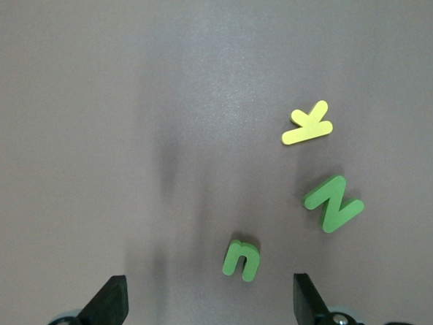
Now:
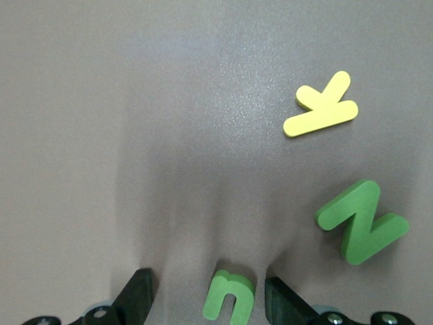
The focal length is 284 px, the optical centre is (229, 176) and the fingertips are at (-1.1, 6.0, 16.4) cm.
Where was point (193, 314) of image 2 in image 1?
[214, 271]
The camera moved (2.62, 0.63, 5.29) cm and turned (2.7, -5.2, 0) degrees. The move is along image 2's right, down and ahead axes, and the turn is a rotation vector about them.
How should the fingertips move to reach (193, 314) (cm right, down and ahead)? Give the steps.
Match in image 1: (214, 271)
Lens distortion: small
Without the rotation = (214, 271) rotated by (-2.7, 5.2, 0) degrees = (240, 286)
Shift in x = 240 - 193 = 47 px
Pixels from centre = 240 - 229 = 11 px
Depth = (focal length * move right - pixels from centre * move ahead) / shift = (284 * 2.62 - 11 * 5.29) / 47 = (744.08 - 58.19) / 47 = 685.89 / 47 = 14.6 cm
Right of the camera = (x - centre x) * depth / focal length = (193 - 229) * 14.6 / 284 = -1.9 cm
Down from the camera = (y - centre y) * depth / focal length = (314 - 176) * 14.6 / 284 = 7.1 cm
Offset = (right, down, depth) - fingertips = (-1.9, 7.1, 14.6) - (-1.1, 6.0, 16.4) = (-0.8, 1.1, -1.8) cm
Between the fingers? yes
